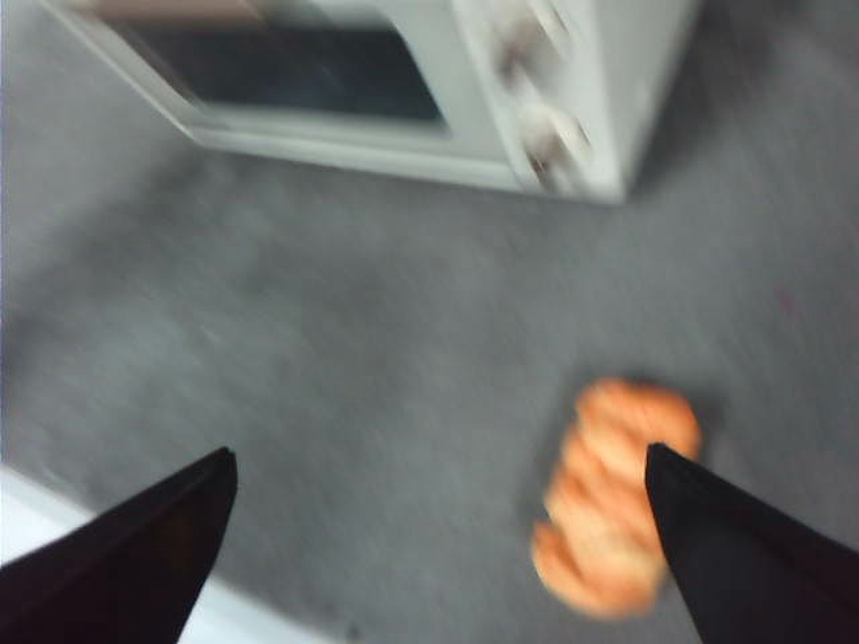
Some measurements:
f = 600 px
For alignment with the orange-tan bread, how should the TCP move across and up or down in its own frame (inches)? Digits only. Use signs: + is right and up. [+2.7, -4.7]
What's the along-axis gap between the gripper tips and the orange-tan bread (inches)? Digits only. 4.1
